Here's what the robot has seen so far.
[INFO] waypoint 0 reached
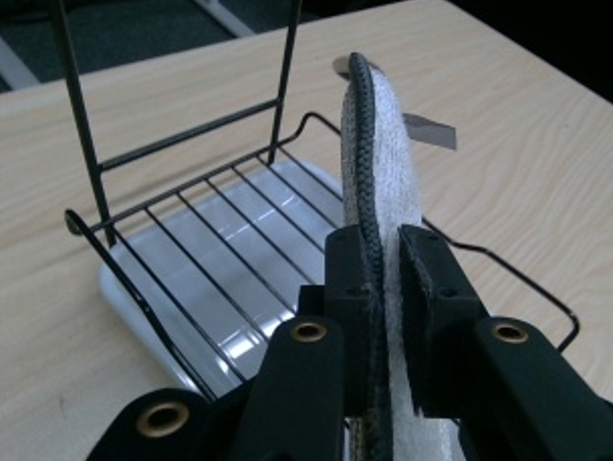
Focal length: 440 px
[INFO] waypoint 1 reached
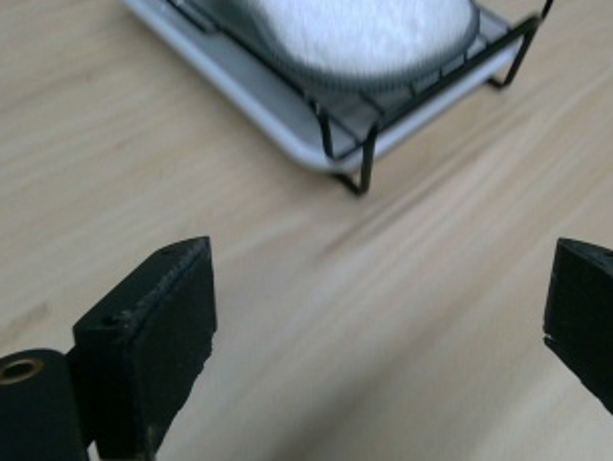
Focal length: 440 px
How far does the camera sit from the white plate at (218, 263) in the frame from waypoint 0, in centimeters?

around 23.3 cm

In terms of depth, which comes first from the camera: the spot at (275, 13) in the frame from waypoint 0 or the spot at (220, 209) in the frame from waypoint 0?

the spot at (220, 209) in the frame from waypoint 0

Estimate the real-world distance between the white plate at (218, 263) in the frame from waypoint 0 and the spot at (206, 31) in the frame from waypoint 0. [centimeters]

around 172.0 cm

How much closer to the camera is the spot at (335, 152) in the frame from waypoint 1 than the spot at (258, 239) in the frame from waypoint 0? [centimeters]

8.1 cm

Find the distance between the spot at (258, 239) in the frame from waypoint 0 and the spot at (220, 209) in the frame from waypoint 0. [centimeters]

around 2.7 cm

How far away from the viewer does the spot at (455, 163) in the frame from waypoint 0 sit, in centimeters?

around 34.6 cm

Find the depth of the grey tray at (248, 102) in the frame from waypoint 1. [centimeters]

around 18.8 cm

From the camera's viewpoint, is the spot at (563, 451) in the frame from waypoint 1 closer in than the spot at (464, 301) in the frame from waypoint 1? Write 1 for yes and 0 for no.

1

